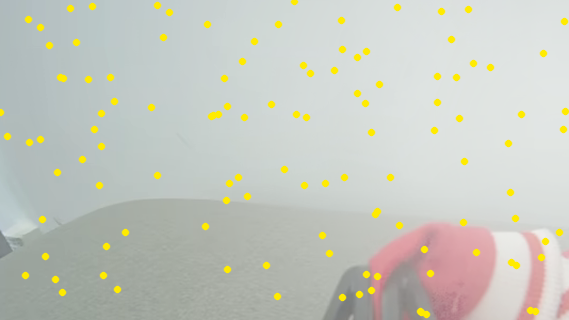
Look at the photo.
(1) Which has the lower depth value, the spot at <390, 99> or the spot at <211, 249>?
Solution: spot at <211, 249>
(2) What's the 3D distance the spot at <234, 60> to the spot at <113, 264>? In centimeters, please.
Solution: 30.7
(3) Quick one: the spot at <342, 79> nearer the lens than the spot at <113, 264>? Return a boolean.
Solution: false
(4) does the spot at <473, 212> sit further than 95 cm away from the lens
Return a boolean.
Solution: false
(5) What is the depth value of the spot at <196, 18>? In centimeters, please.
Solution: 70.1
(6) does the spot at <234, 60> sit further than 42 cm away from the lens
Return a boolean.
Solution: true
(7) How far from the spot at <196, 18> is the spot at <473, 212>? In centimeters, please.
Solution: 40.1
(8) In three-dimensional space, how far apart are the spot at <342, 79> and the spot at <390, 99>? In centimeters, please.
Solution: 6.0
